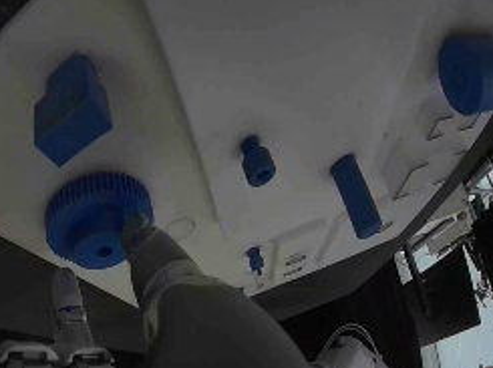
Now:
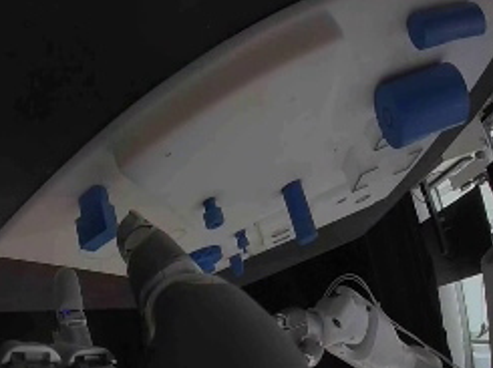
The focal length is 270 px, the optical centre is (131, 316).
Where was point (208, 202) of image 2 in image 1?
[249, 142]
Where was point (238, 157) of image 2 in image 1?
[306, 61]
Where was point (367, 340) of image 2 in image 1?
out of view
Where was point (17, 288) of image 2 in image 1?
out of view
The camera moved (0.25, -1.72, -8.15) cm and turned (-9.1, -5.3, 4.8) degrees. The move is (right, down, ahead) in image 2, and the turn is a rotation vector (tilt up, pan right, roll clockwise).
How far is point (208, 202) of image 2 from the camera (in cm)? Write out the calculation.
Same point in image 1: (249, 142)
Lens distortion: too large to triangulate
Estimated depth ~ 16.5 cm
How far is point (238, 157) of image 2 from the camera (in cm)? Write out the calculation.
Same point in image 1: (306, 61)
Lens distortion: too large to triangulate
Estimated depth ~ 13.0 cm
